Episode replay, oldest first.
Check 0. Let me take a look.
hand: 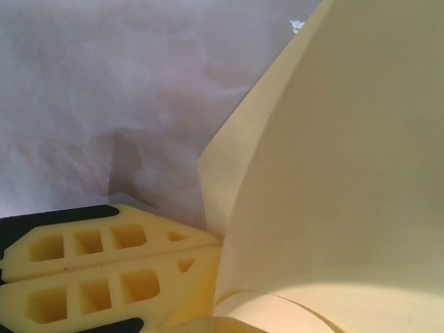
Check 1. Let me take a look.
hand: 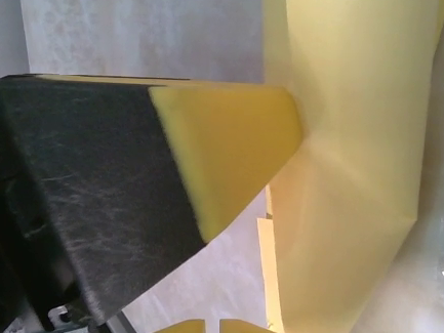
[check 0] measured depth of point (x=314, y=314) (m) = 0.117
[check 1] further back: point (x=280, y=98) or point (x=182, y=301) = point (x=182, y=301)
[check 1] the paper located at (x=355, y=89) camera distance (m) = 0.091
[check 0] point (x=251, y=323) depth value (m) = 0.126
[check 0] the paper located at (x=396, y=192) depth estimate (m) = 0.092
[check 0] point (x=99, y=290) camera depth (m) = 0.108
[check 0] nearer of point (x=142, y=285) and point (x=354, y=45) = point (x=354, y=45)
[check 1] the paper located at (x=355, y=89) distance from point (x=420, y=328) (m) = 0.062
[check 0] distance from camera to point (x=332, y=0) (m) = 0.086
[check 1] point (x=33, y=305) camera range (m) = 0.090
